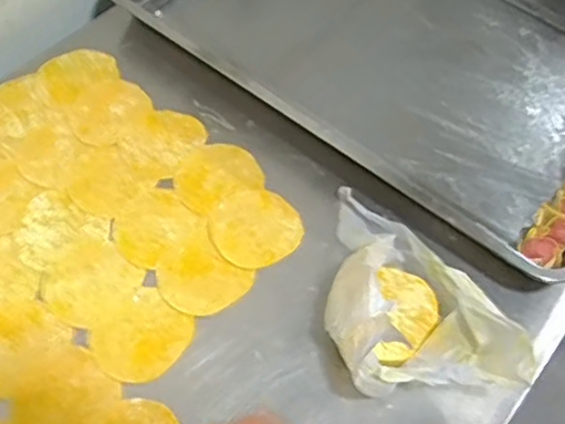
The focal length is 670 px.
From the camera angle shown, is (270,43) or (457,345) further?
(270,43)

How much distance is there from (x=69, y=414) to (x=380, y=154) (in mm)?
376

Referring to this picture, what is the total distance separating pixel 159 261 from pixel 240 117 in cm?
18.6

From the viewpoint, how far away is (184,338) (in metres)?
0.593

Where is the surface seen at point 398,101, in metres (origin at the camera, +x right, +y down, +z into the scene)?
(0.128, -0.122, 0.728)

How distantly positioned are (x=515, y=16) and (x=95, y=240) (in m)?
0.556

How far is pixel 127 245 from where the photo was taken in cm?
63.8

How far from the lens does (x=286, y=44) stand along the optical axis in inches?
31.38

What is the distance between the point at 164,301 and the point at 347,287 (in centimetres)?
16.7

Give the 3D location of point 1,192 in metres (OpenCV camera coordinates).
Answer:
(-0.266, -0.020, 0.664)

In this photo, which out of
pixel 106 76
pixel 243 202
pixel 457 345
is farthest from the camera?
pixel 106 76

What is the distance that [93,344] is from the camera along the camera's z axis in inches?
23.16

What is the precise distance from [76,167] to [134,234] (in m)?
0.098

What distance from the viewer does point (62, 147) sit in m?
0.692

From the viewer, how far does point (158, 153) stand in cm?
68.9

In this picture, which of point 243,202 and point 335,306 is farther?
point 243,202

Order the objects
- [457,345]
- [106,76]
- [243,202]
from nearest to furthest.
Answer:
[457,345]
[243,202]
[106,76]

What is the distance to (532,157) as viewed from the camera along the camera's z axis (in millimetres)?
701

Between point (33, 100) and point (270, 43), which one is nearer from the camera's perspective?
point (33, 100)

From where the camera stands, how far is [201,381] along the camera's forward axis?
576mm

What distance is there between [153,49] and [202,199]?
210mm

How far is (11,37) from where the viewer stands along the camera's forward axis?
2.529 ft

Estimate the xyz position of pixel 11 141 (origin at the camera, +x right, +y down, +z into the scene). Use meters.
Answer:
(-0.270, -0.072, 0.696)
